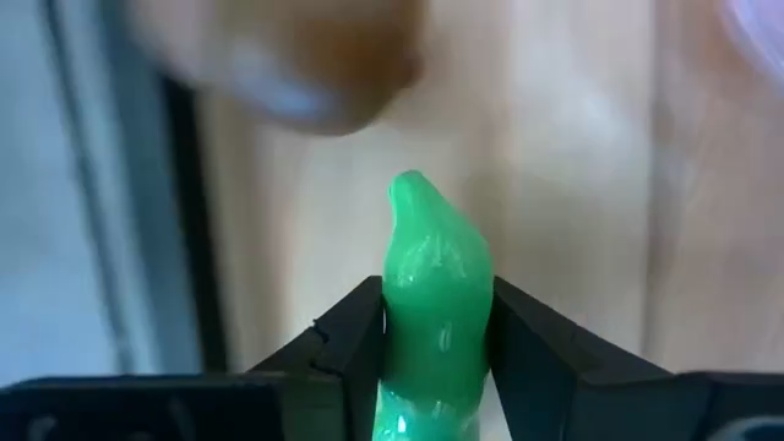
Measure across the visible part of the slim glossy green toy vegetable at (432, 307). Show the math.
Physical span ~ 2.3 cm
Endpoints: (386, 305), (490, 311)
Span in pixels = sqrt((490 - 386)**2 + (311 - 305)**2) = 104 px
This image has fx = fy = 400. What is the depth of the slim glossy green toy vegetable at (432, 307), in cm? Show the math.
Depth = focal length * physical span / span in pixels = 400 * 2.3 / 104 = 8.8 cm
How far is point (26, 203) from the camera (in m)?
0.158
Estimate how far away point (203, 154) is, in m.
0.131
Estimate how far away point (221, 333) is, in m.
0.143
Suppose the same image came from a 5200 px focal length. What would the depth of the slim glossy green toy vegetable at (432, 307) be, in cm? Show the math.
Depth = focal length * physical span / span in pixels = 5200 * 2.3 / 104 = 115.0 cm
